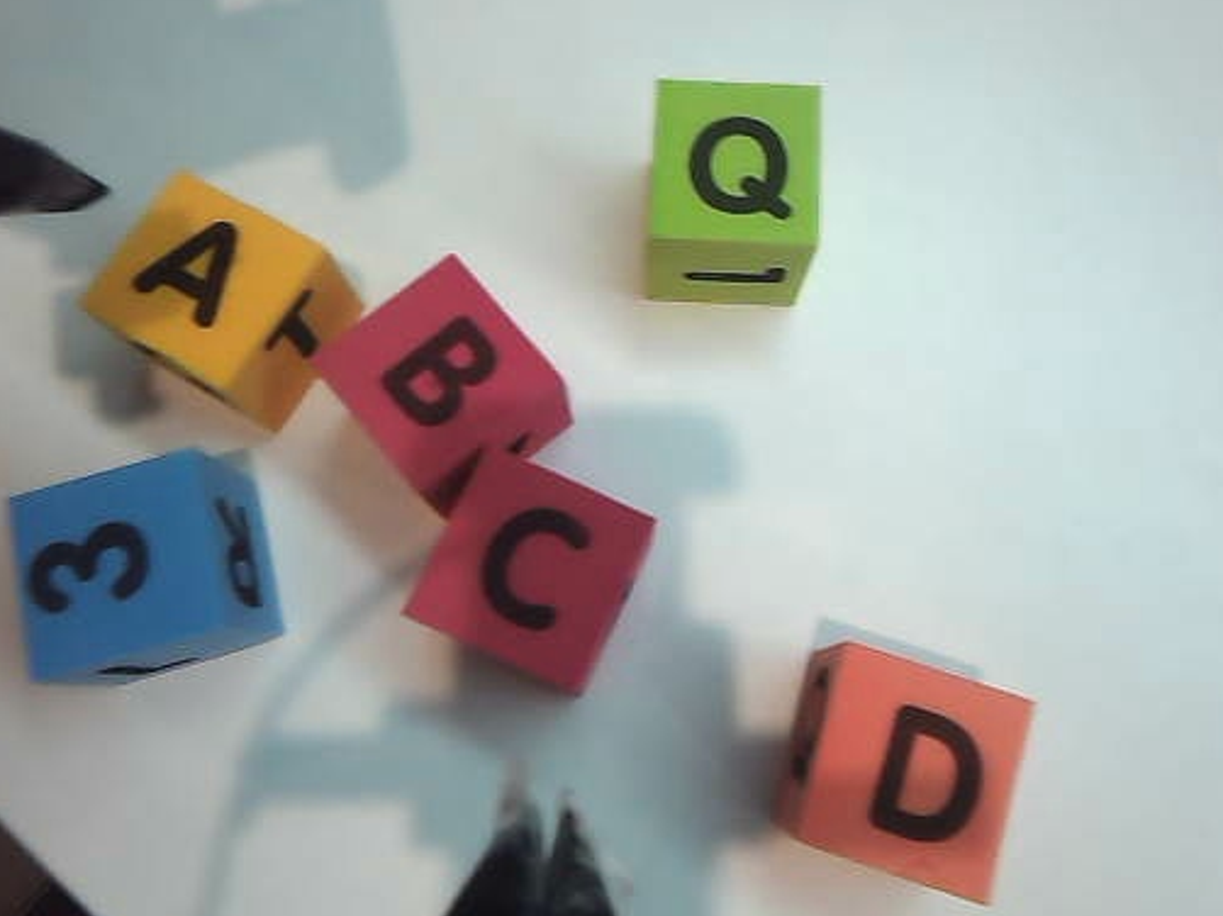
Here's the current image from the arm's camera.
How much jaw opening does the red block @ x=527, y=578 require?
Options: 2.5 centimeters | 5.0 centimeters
5.0 centimeters
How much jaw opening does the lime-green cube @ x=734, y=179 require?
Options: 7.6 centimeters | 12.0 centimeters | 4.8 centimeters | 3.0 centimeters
4.8 centimeters
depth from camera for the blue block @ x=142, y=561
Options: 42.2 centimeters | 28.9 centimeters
28.9 centimeters
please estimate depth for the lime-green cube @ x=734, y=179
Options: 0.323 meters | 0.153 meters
0.323 meters
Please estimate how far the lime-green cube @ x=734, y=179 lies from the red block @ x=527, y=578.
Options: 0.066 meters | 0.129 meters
0.129 meters
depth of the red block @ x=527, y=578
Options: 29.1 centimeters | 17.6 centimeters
29.1 centimeters
